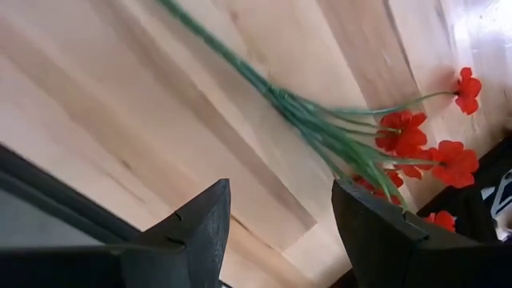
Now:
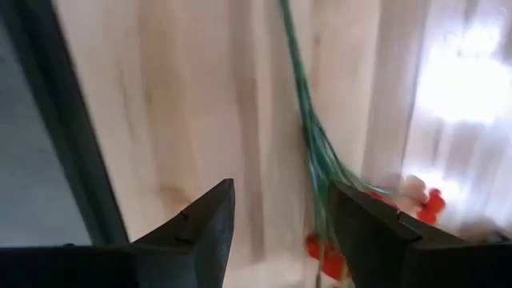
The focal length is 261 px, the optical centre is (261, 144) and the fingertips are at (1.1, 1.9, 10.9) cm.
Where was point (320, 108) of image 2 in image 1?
[279, 73]
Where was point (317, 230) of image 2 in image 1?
[356, 173]
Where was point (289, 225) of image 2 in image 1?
[318, 183]
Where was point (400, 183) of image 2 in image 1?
[419, 87]
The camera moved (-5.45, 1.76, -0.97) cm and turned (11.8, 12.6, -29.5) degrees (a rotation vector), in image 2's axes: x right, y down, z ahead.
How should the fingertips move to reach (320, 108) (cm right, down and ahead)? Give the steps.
Match in image 1: (279, 73)
Lens distortion: small
Without the rotation = (279, 73) rotated by (-11.8, -12.6, 29.5) degrees = (242, 129)
Shift in x = 242 - 320 = -78 px
Pixels from centre = 242 - 261 = -19 px
Depth = (focal length × move right - pixels from centre × move ahead) / shift = (261 × (-5.45) - (-19) × (-0.97)) / (-78) = (-1422.45 - 18.43) / (-78) = -1440.88 / (-78) = 18.5 cm
Right of the camera = (x - centre x) × depth / focal length = (320 - 261) × 18.5 / 261 = 4.2 cm
Down from the camera = (y - centre y) × depth / focal length = (108 - 144) × 18.5 / 261 = -2.6 cm
From the fingertips = (right, down, depth) - fingertips = (4.2, -2.6, 18.5) - (1.1, 1.9, 10.9) = (3.1, -4.5, 7.6) cm
Would the fingertips close on that exact spot? no
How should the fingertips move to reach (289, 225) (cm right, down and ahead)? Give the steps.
Match in image 1: (318, 183)
Lens distortion: small
Without the rotation = (318, 183) rotated by (-11.8, -12.6, 29.5) degrees = (222, 247)
Shift in x = 222 - 289 = -67 px
Pixels from centre = 222 - 261 = -39 px
Depth = (focal length × move right - pixels from centre × move ahead) / shift = (261 × (-5.45) - (-39) × (-0.97)) / (-67) = (-1422.45 - 37.83) / (-67) = -1460.28 / (-67) = 21.8 cm
Right of the camera = (x - centre x) × depth / focal length = (289 - 261) × 21.8 / 261 = 2.3 cm
Down from the camera = (y - centre y) × depth / focal length = (225 - 144) × 21.8 / 261 = 6.8 cm
From the fingertips = (right, down, depth) - fingertips = (2.3, 6.8, 21.8) - (1.1, 1.9, 10.9) = (1.2, 4.9, 10.9) cm
Would the fingertips close on that exact spot? no
